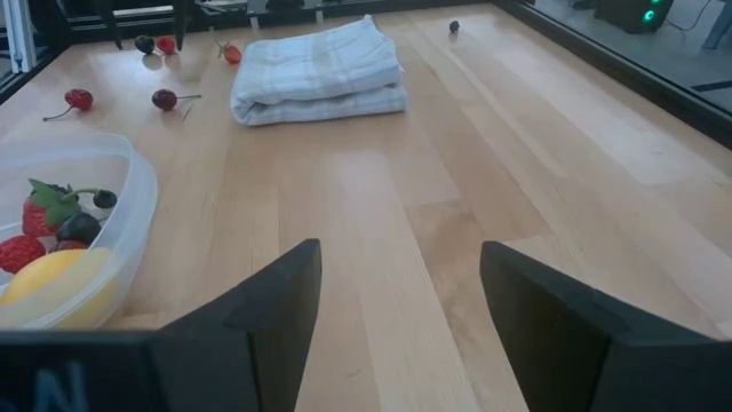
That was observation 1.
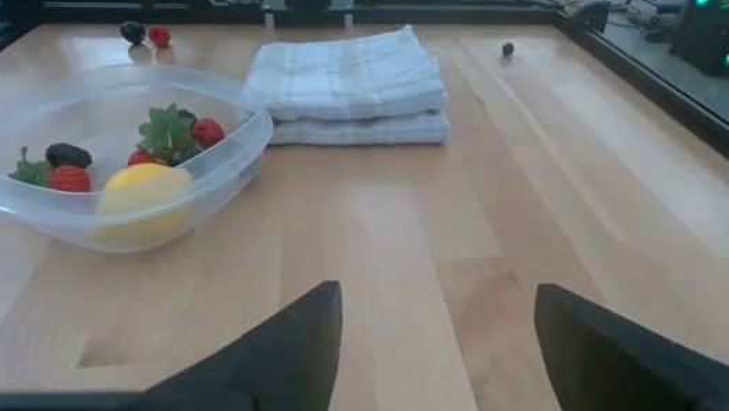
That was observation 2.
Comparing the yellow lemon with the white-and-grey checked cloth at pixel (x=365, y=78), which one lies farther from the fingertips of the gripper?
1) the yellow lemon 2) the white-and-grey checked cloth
2)

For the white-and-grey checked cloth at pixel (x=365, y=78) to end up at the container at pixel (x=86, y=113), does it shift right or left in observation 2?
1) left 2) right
1)

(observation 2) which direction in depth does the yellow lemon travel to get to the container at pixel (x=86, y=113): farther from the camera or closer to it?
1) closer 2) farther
2)

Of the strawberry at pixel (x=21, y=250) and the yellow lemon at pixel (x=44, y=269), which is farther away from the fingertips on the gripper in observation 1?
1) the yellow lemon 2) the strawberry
2)

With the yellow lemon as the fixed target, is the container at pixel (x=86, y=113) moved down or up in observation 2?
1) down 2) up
1)

